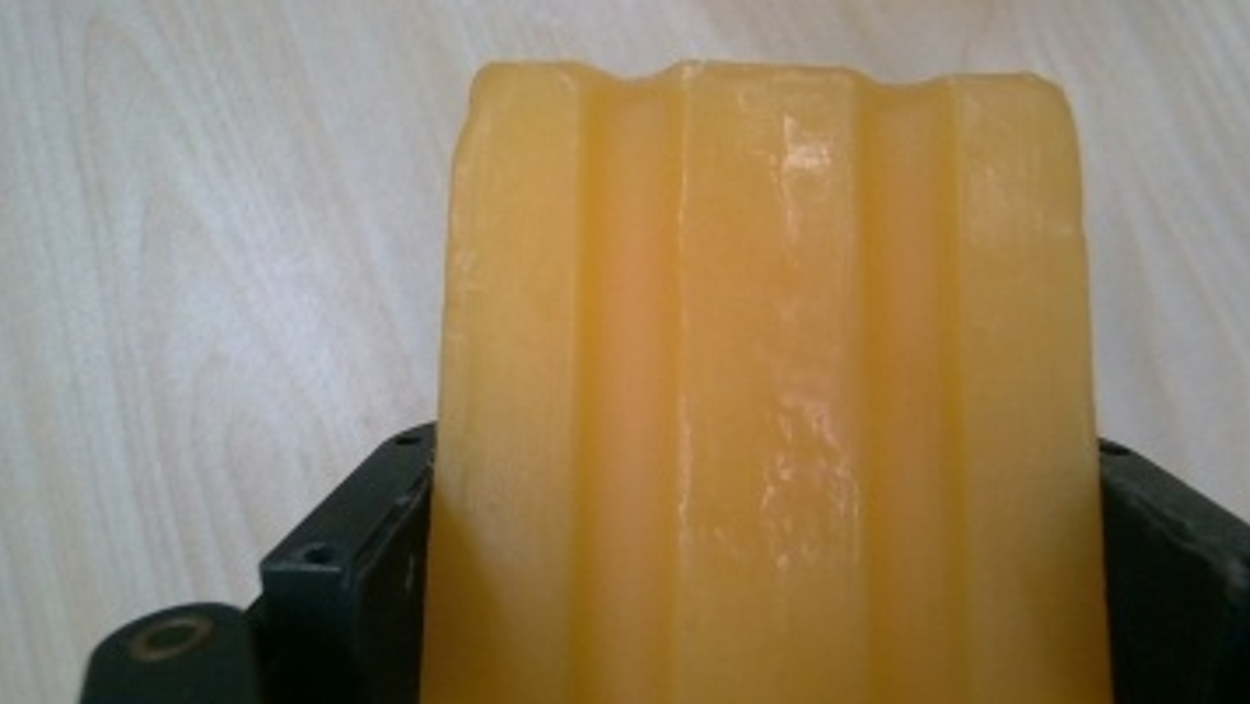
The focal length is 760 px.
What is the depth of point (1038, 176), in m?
0.083
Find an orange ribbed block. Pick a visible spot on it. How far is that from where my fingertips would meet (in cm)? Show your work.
Where the fingertips would meet: pixel (730, 464), depth ≈ 11.2 cm
Orange ribbed block: pixel (768, 607), depth ≈ 7.6 cm
Forward = object depth − fingertip depth = 7.6 − 11.2 = -3.6 cm
Right of the fingertips ≈ 0.1 cm
Down from the fingertips ≈ 1.2 cm
Straight-line distance = √(forward² + right² + down²) = √((-3.6)² + 0.1² + 1.2²) = 3.8 cm
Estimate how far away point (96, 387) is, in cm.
15.1
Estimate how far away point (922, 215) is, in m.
0.083
